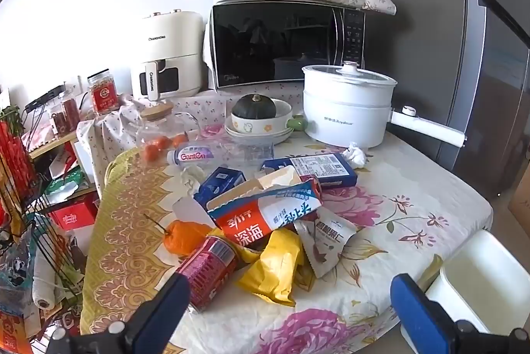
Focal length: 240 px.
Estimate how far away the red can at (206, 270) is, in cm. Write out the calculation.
True size ≈ 4.9 cm
Edges: (190, 255), (223, 285)
Apparent size = √((223 − 190)² + (285 − 255)²) = 45 px
Distance from the camera = focal length × true size / apparent size = 240 × 4.9 / 45 = 26.1 cm
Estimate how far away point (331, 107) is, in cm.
47.6
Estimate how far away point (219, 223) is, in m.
0.273
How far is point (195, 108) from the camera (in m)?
0.603
